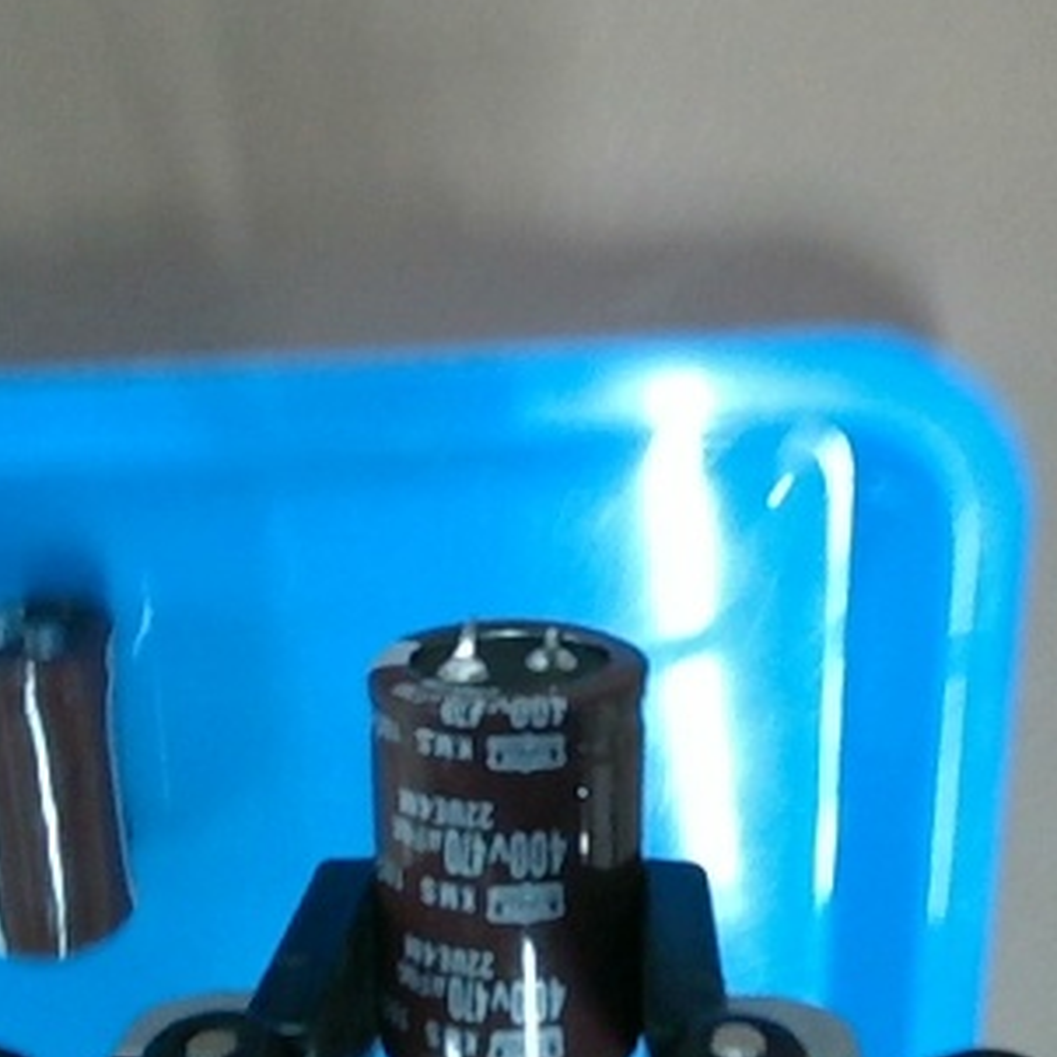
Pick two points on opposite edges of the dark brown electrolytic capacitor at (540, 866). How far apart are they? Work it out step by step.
Physical size ≈ 2.7 cm
Edge pixels: (379, 866), (642, 866)
Size in the image = 642 − 379 = 263 px
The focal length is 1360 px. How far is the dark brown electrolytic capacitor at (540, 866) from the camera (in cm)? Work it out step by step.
Depth = focal length × physical size ÷ size in the image = 1360 × 2.7 ÷ 263 = 14.0 cm
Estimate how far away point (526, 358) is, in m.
0.212
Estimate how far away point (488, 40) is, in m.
0.228
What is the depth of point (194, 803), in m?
0.270
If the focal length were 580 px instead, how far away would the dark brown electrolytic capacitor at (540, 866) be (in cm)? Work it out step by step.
Depth = focal length × physical size ÷ size in the image = 580 × 2.7 ÷ 263 = 6.0 cm
